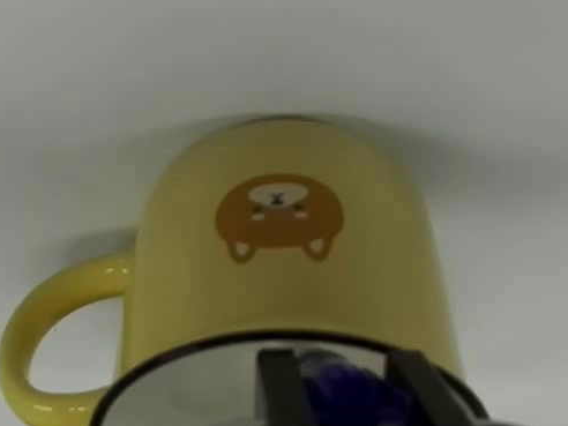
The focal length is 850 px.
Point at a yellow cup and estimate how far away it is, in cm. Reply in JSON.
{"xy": [285, 249], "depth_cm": 19.0}
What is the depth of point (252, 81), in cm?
22.5
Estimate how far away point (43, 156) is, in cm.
24.8
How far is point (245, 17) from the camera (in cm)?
21.2
